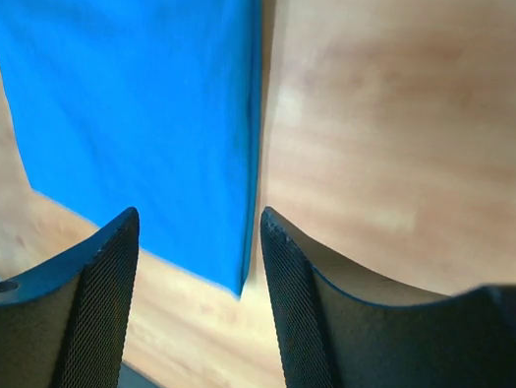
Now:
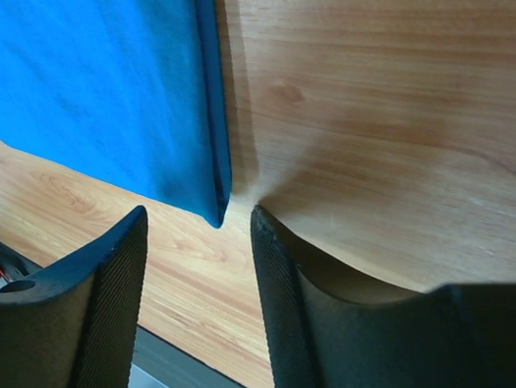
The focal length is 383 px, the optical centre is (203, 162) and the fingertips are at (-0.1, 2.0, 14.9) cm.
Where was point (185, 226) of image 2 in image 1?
[210, 295]
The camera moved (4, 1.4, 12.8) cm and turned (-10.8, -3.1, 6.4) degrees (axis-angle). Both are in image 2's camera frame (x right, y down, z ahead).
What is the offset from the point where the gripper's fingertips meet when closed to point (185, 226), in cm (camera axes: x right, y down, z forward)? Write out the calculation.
Match in image 1: (210, 295)
Lens distortion: small
Corrected for the turn = (210, 295) rotated by (10.8, 3.1, -6.4) degrees = (240, 216)
Shift in x = 240 - 185 = 55 px
Pixels from centre = 240 - 203 = 37 px
Depth = (focal length × move right - pixels from centre × move ahead) / shift = (383 × 4 - 37 × 12.8) / 55 = (1532 - 473.6) / 55 = 1058.4 / 55 = 19.2 cm
Right of the camera = (x - centre x) × depth / focal length = (185 - 203) × 19.2 / 383 = -0.9 cm
Down from the camera = (y - centre y) × depth / focal length = (226 - 162) × 19.2 / 383 = 3.2 cm
From the fingertips = (right, down, depth) - fingertips = (-0.9, 3.2, 19.2) - (-0.1, 2.0, 14.9) = (-0.8, 1.2, 4.3) cm
Between the fingers? no
